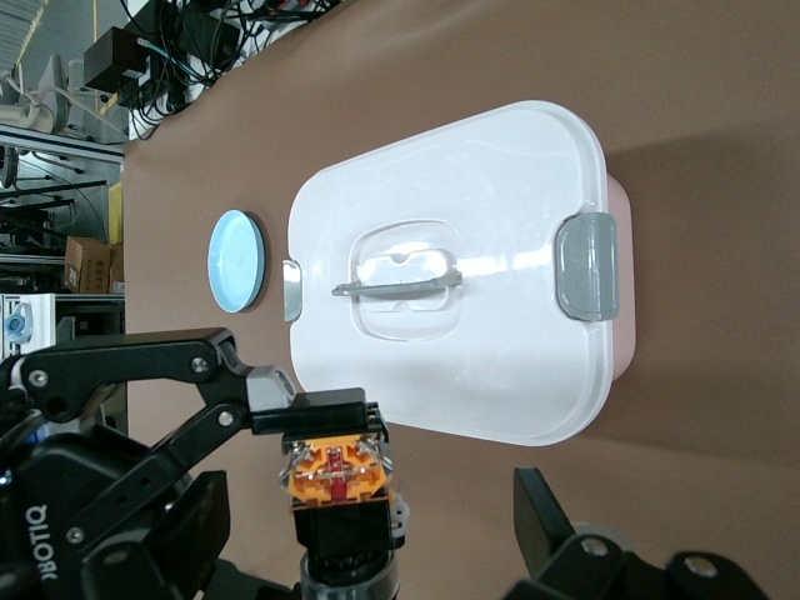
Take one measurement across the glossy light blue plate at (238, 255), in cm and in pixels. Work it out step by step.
Real size ≈ 18.0 cm
Edges: (236, 210), (236, 311)
Size in the image = 311 − 210 = 101 px
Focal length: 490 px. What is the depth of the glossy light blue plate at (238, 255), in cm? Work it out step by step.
Depth = focal length × real size / size in the image = 490 × 18.0 / 101 = 87.3 cm
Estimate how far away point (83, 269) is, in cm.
280.6
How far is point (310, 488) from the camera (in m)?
0.16
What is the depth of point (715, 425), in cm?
38.0
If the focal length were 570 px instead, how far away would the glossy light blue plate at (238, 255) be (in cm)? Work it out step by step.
Depth = focal length × real size / size in the image = 570 × 18.0 / 101 = 101.6 cm
